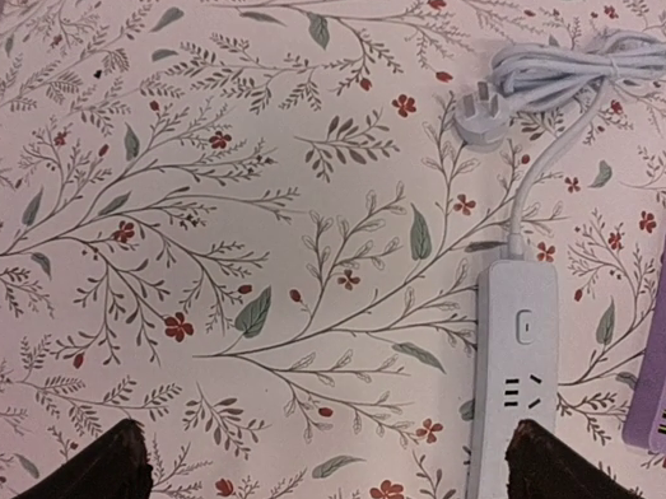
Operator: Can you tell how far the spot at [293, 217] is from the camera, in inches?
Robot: ~10.6 in
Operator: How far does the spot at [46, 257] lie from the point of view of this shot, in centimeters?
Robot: ~26.9 cm
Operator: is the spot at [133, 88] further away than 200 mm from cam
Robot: yes
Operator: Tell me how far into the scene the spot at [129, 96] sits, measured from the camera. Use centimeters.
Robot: ~29.3 cm
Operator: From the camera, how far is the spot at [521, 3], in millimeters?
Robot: ~300 mm
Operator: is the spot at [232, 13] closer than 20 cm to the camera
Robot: no
